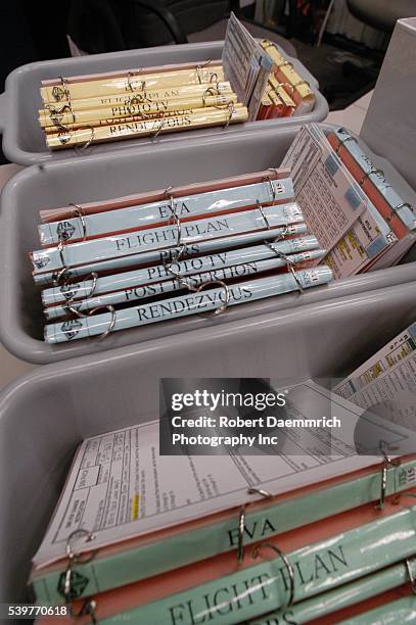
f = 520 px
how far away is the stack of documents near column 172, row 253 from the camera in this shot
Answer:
Somewhere near 18.8 in.
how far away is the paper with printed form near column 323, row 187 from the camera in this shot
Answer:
Somewhere near 21.6 in.
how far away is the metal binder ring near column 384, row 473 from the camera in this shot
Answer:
Somewhere near 14.2 in.
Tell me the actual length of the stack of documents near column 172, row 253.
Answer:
I make the stack of documents near column 172, row 253 about 10.3 in.
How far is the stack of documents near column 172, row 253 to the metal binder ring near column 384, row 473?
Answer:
~10.1 in
